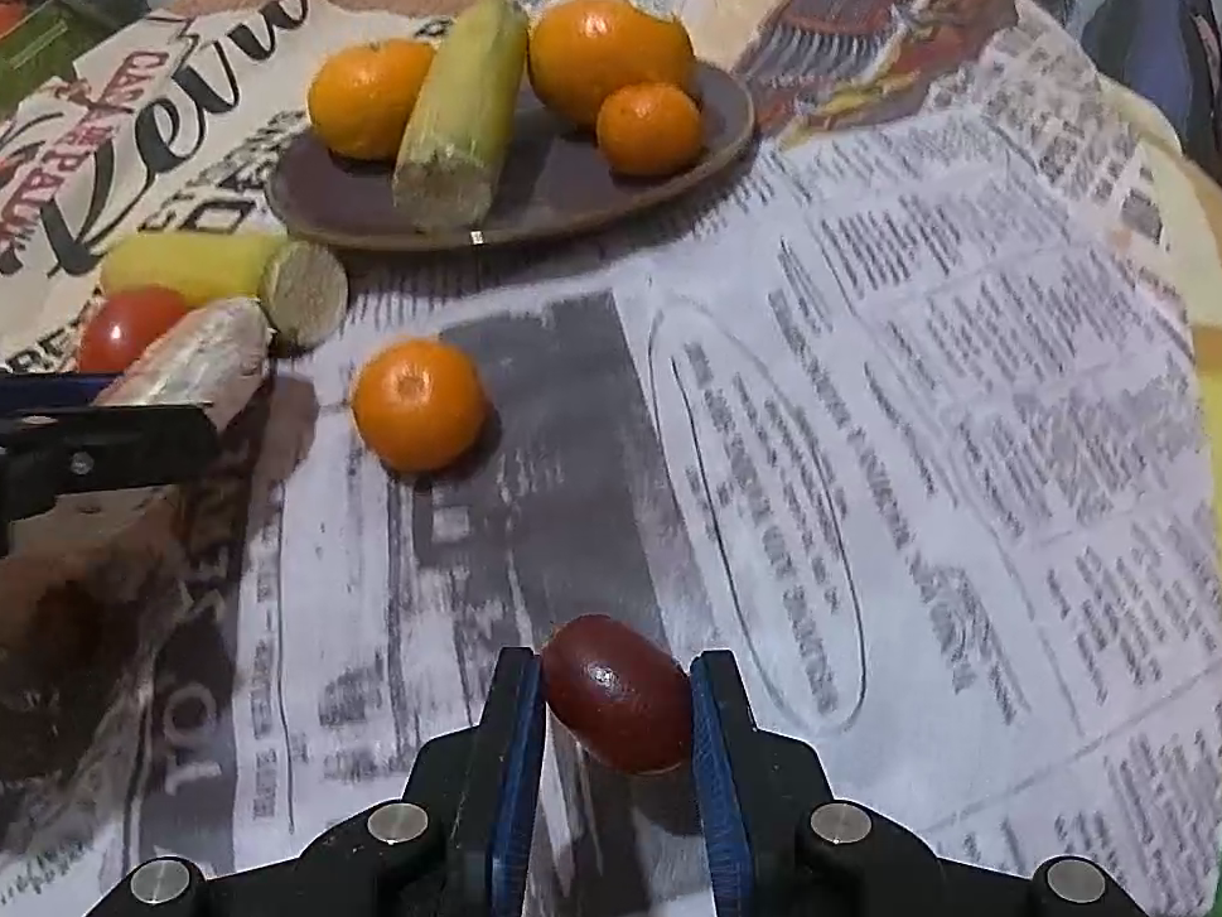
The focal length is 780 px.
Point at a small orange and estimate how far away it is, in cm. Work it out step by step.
Location: (416, 400)
Edge pixels: (360, 434), (478, 376)
Span in the image = sqrt((478 - 360)**2 + (434 - 376)**2) = 131 px
Real span ~ 3.4 cm
Depth = focal length * real span / span in the image = 780 * 3.4 / 131 = 20.2 cm
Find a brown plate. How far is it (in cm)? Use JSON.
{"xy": [556, 189], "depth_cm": 27.2}
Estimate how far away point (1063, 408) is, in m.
0.186
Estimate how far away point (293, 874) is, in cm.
7.0
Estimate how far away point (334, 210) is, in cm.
26.9
